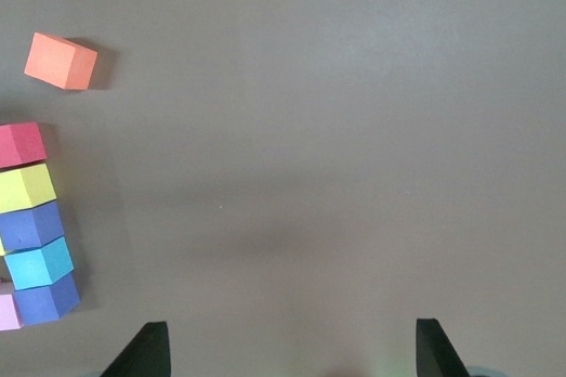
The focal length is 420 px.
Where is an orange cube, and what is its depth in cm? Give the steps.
Position in the image: (62, 61)
Endpoints: (54, 85), (67, 40)
Span in pixels = √((67 - 54)² + (85 - 40)²) = 47 px
True span ≈ 6.6 cm
Distance = focal length × true span / span in pixels = 420 × 6.6 / 47 = 59.0 cm
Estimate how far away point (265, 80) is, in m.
0.651
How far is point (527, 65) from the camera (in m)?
0.640
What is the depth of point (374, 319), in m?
0.724
